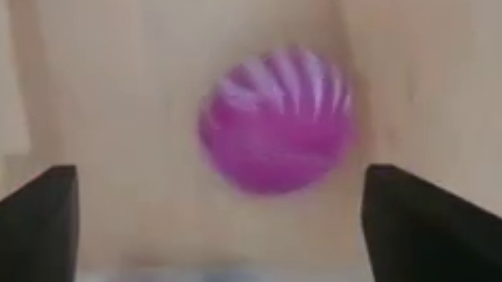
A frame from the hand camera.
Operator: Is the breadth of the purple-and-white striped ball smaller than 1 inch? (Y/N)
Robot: N
